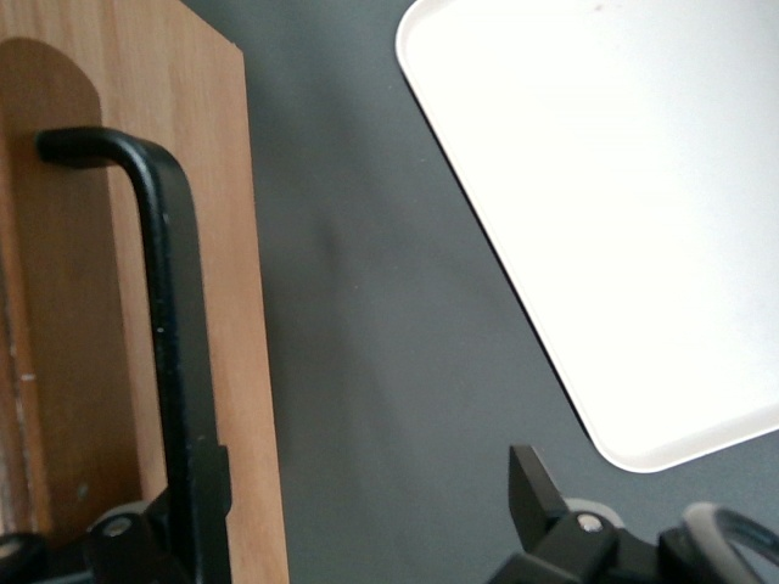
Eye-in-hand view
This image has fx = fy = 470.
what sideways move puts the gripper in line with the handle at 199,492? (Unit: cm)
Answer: left 3.6
